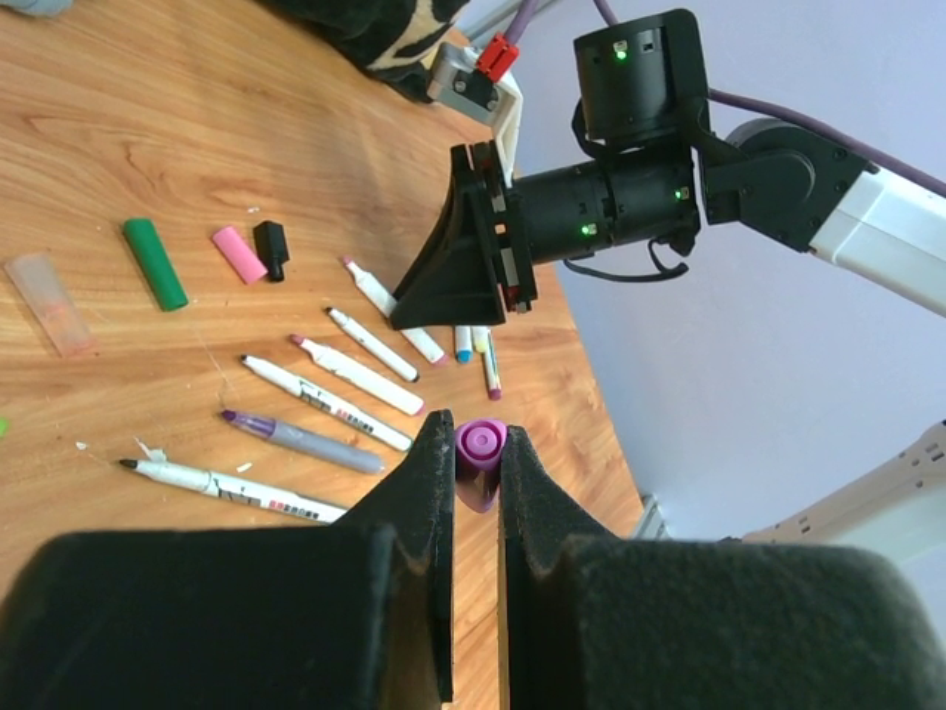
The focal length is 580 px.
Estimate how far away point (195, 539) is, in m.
0.034
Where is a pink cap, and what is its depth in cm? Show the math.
Location: (228, 240)
Opposite edges: (221, 231), (258, 279)
Span in the image = sqrt((258 - 221)^2 + (279 - 231)^2) = 61 px
True span ≈ 3.0 cm
Distance from the camera = focal length * true span / span in the image = 580 * 3.0 / 61 = 28.5 cm
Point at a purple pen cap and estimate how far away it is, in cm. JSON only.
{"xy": [481, 437], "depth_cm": 12.8}
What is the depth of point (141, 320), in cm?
24.8
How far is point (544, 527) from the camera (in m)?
0.081
